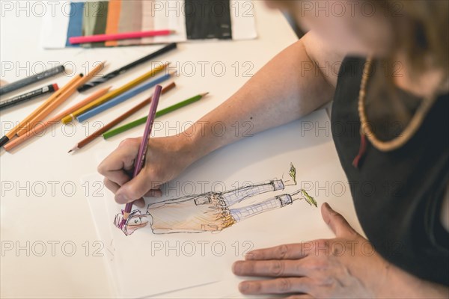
Operator: What's nearer the camera in this picture, the purple pencil located at (143, 146) or the red colored pencil located at (119, 36)?
Robot: the purple pencil
Operator: What's nearer the camera in this picture, the yellow colored pencil located at (114, 93) or point (129, 247)?
Robot: point (129, 247)
Operator: Judging from the image, how far is the red colored pencil located at (119, 36) from the purple pencil located at (143, 146)?
Robot: 22.1 cm
Operator: Please give distance of the yellow colored pencil located at (114, 93) from point (160, 225).
Robot: 19.7 cm
Operator: Compute the depth of point (401, 247) in camera coordinates.
Robot: 67.9 cm
